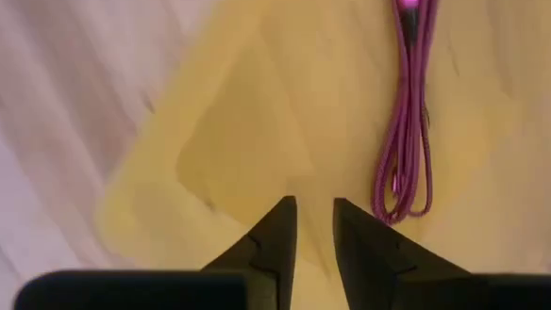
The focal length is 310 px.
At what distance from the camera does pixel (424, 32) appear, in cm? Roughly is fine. 17 centimeters
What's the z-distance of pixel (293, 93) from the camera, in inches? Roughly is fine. 7 inches
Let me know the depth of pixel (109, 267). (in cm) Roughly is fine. 22 centimeters
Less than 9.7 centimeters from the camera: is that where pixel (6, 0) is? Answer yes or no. no
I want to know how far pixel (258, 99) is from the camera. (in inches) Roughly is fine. 7 inches
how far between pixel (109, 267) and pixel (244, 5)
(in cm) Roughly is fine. 20 centimeters
